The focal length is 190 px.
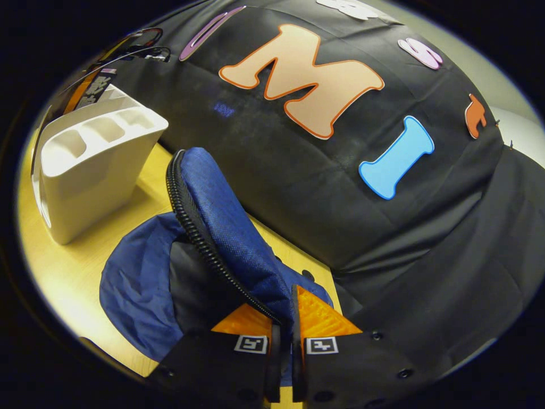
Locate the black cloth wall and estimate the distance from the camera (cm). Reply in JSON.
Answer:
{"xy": [324, 187], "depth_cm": 50.0}

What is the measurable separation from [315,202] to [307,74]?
1.373 ft

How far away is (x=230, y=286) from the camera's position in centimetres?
8.6

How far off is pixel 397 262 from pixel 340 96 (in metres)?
0.71

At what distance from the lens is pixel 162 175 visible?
420 mm

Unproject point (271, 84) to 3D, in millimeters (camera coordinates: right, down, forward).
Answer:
(-14, -358, 379)

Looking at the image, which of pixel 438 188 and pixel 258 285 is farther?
pixel 438 188

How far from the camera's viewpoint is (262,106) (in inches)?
16.47

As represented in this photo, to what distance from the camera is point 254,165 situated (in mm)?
497

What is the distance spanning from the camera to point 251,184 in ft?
1.72

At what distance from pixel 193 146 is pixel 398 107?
0.63 m

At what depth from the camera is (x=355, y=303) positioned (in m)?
0.66

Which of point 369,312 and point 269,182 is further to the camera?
point 369,312

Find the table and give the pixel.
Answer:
(68, 272)

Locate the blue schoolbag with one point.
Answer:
(142, 283)

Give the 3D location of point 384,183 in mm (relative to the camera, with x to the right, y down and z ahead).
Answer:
(334, -74, 466)

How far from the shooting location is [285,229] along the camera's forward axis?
1.889 feet

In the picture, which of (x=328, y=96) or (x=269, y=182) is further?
(x=269, y=182)

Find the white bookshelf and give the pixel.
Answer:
(91, 170)

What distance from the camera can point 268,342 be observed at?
61 millimetres

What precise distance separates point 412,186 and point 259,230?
0.52 meters
